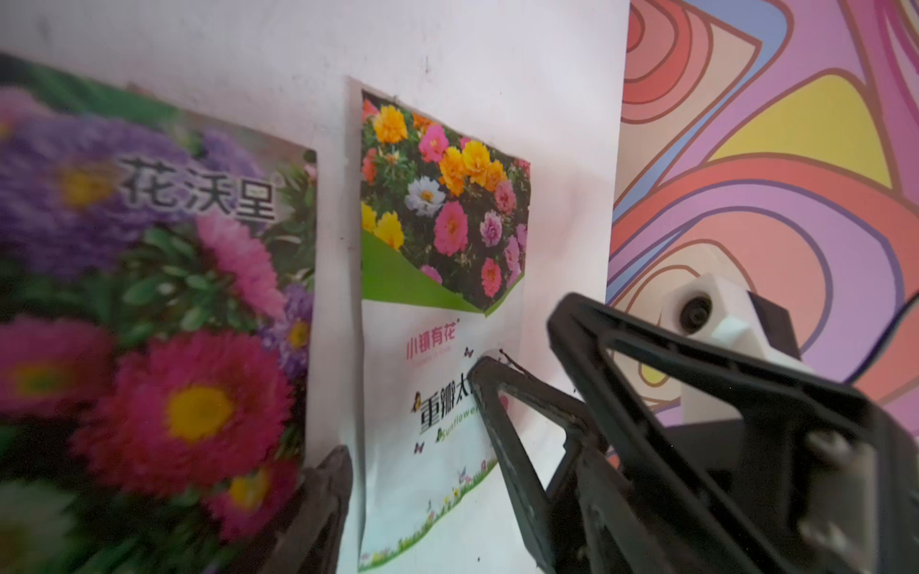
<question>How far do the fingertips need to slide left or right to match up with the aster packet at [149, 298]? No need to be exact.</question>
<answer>left: 63 mm</answer>
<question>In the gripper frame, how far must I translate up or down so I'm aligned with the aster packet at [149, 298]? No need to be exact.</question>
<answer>up: 56 mm</answer>
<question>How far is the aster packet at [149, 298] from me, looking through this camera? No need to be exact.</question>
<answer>roughly 65 mm</answer>
